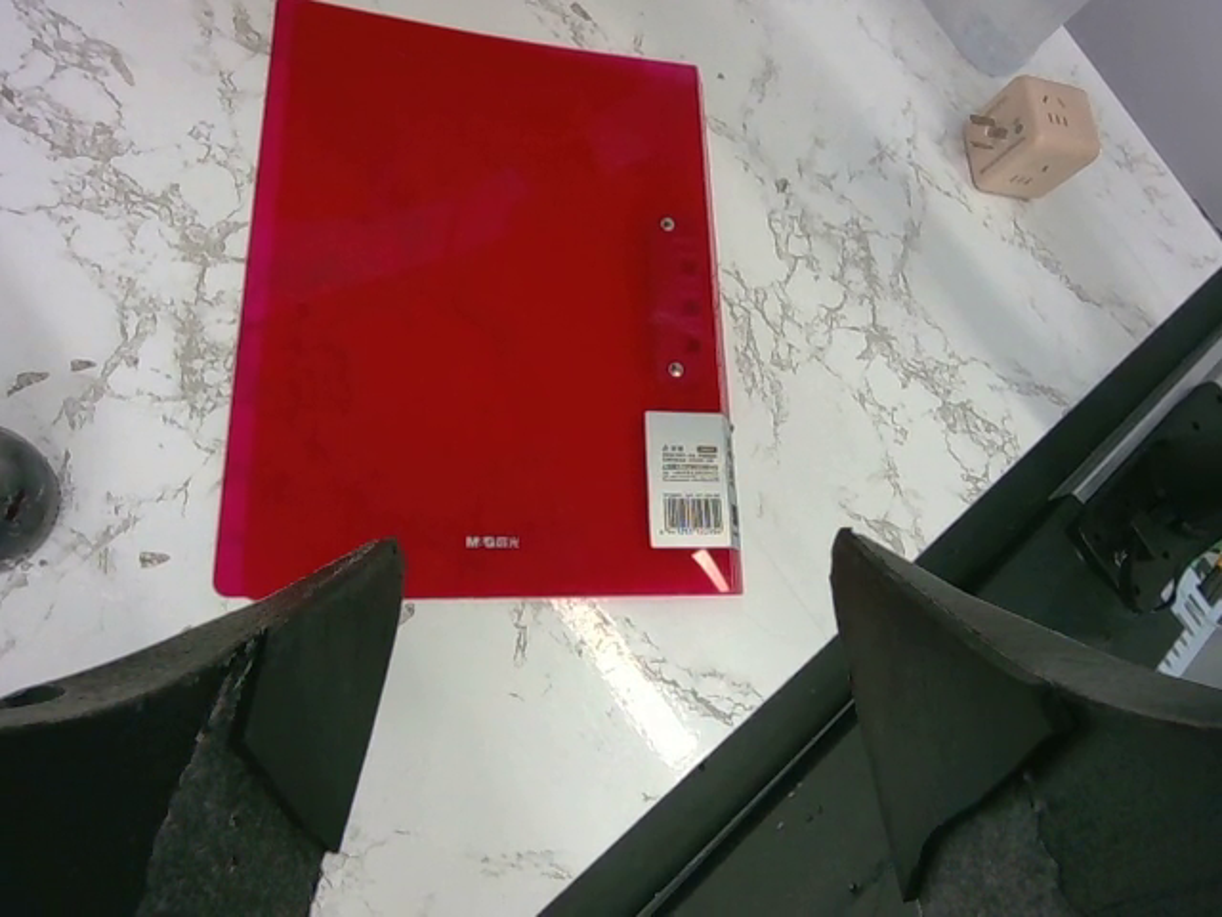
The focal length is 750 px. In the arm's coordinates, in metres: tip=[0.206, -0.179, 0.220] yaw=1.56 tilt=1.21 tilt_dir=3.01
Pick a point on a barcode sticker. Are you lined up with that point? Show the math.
Barcode sticker: pixel (694, 514)
Where the gripper would land if lowered straight down: (480, 641)
Offset right in the image ≈ 0.101 m
Offset up in the image ≈ 0.063 m
Image right, in the arm's axes = (cos(yaw), sin(yaw)) = (cos(1.56), sin(1.56)) = (0.011, 1.000)
Image up, in the arm's axes = (-sin(yaw), cos(yaw)) = (-1.000, 0.011)
Move = offset right × image right + offset up × image up = 0.101 × (0.011, 1.000) + 0.063 × (-1.000, 0.011) = (-0.062, 0.102) m
Goal = tip + move = (0.206, -0.179) + (-0.062, 0.102) = (0.144, -0.077) m
Distance to move = √((-0.062)² + 0.102²) = 0.119 m
Lined up (within 0.02 m)? 0.119 ≥ 0.02, so no
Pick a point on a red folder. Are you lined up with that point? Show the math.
Red folder: pixel (482, 291)
Where the gripper would land if lowered straight down: (480, 641)
Offset right in the image ≈ -0.009 m
Offset up in the image ≈ 0.173 m
Image right, in the arm's axes = (cos(yaw), sin(yaw)) = (cos(1.56), sin(1.56)) = (0.011, 1.000)
Image up, in the arm's axes = (-sin(yaw), cos(yaw)) = (-1.000, 0.011)
Move = offset right × image right + offset up × image up = -0.009 × (0.011, 1.000) + 0.173 × (-1.000, 0.011) = (-0.173, -0.007) m
Goal = tip + move = (0.206, -0.179) + (-0.173, -0.007) = (0.033, -0.186) m
Distance to move = √((-0.173)² + (-0.007)²) = 0.173 m
Lined up (within 0.02 m)? 0.173 ≥ 0.02, so no
